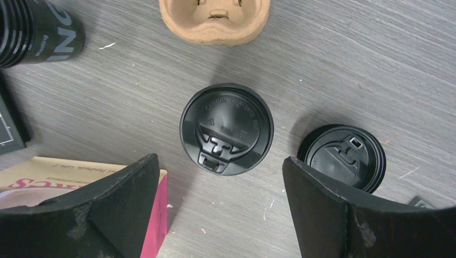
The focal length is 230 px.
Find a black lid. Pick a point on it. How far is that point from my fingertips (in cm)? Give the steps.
Where the fingertips would meet: at (220, 160), depth: about 14.9 cm
Black lid: at (227, 123), depth: about 21.2 cm
Ahead = object depth - fingertip depth = 21.2 - 14.9 = 6.3 cm
Right of the fingertips: about 0.5 cm
Down from the fingertips: about -2.5 cm
Distance = sqrt(ahead^2 + right^2 + down^2) = sqrt(6.3^2 + 0.5^2 + (-2.5)^2) = 6.8 cm
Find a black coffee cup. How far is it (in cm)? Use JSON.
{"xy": [43, 37], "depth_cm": 23.0}
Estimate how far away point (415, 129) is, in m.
0.293
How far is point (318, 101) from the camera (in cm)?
29.7
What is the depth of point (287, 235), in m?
0.345
